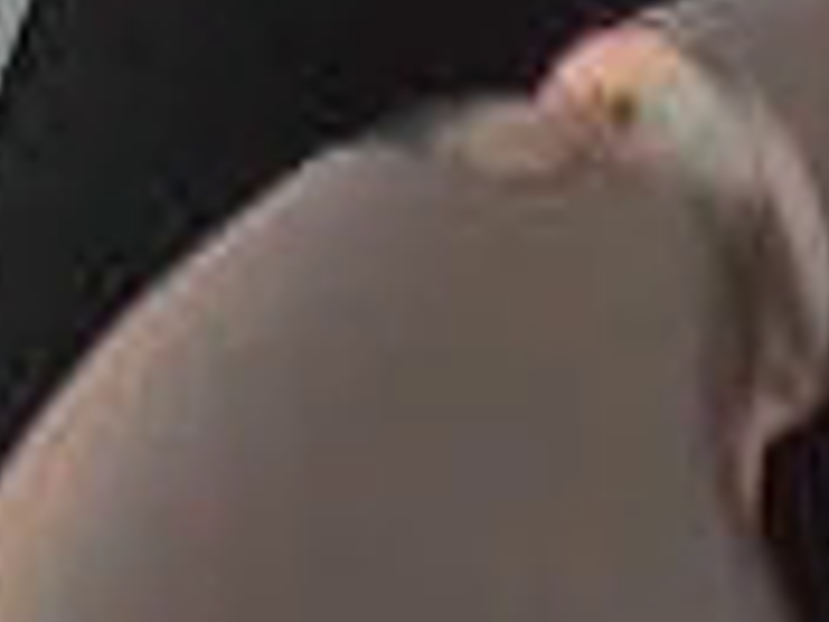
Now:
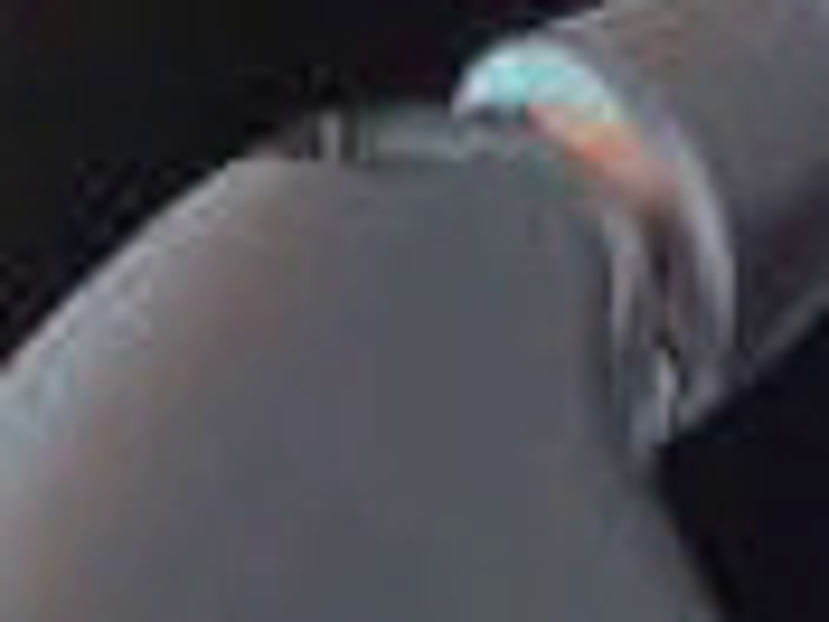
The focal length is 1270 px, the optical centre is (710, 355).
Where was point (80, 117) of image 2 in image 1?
[189, 44]
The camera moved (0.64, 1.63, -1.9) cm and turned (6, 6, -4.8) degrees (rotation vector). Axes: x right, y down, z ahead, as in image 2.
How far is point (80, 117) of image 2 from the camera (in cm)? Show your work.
Same point in image 1: (189, 44)
Lens distortion: too large to triangulate
Estimated depth ≈ 126.3 cm
